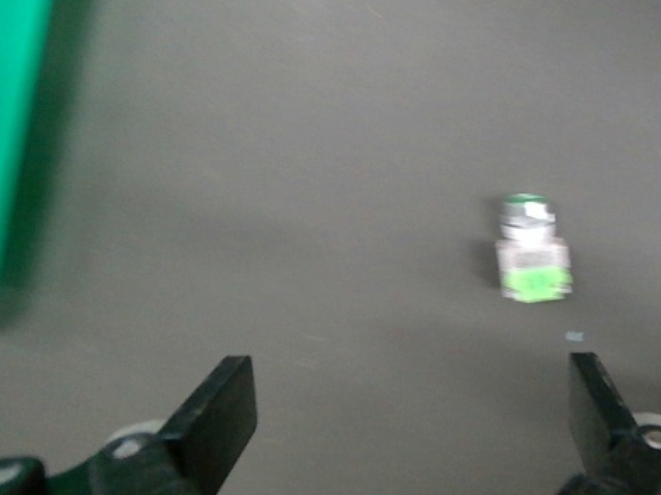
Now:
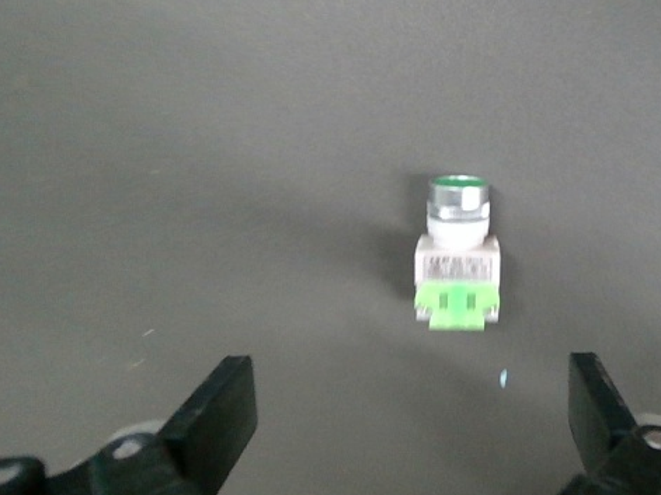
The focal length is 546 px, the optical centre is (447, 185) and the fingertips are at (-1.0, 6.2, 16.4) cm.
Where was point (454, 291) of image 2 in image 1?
[537, 275]
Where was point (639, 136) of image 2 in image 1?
[646, 150]
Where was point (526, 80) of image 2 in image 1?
[564, 123]
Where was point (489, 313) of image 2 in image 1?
[562, 288]
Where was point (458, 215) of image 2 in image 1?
[530, 222]
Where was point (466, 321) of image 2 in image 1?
[546, 296]
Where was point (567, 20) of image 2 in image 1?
[585, 78]
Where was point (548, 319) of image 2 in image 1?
[604, 288]
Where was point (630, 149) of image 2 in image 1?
[643, 160]
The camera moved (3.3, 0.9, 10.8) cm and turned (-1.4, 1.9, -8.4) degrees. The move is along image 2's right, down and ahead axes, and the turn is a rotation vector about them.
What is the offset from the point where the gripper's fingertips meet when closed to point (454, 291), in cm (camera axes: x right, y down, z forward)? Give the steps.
Match in image 1: (537, 275)
Lens distortion: small
Without the rotation = (537, 275) rotated by (1.4, -1.9, 8.4) degrees = (505, 272)
Shift in x = 505 − 454 = 51 px
Pixels from centre = 505 − 447 = 58 px
Depth = (focal length × move right − pixels from centre × move ahead) ÷ shift = (546 × 3.3 − 58 × 10.8) ÷ 51 = (1801.8 − 626.4) ÷ 51 = 1175.4 ÷ 51 = 23.0 cm
Right of the camera = (x − centre x) × depth ÷ focal length = (454 − 447) × 23.0 ÷ 546 = 0.3 cm
Down from the camera = (y − centre y) × depth ÷ focal length = (291 − 185) × 23.0 ÷ 546 = 4.5 cm
Offset = (right, down, depth) − fingertips = (0.3, 4.5, 23.0) − (-1.0, 6.2, 16.4) = (1.3, -1.7, 6.6) cm
Would the fingertips close on that exact spot? no
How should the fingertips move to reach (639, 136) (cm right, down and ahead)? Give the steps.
Match in image 1: (646, 150)
Lens distortion: small
Without the rotation = (646, 150) rotated by (1.4, -1.9, 8.4) degrees = (630, 165)
Shift in y = 165 − 136 = 29 px
Pixels from centre = 165 − 185 = -20 px
Depth = (focal length × move down − pixels from centre × move ahead) ÷ shift = (546 × 0.9 − (-20) × 10.8) ÷ 29 = (491.4 − (-216)) ÷ 29 = 707.4 ÷ 29 = 24.4 cm
Right of the camera = (x − centre x) × depth ÷ focal length = (639 − 447) × 24.4 ÷ 546 = 8.6 cm
Down from the camera = (y − centre y) × depth ÷ focal length = (136 − 185) × 24.4 ÷ 546 = -2.2 cm
Offset = (right, down, depth) − fingertips = (8.6, -2.2, 24.4) − (-1.0, 6.2, 16.4) = (9.6, -8.4, 8.0) cm
Would the fingertips close on that exact spot? no
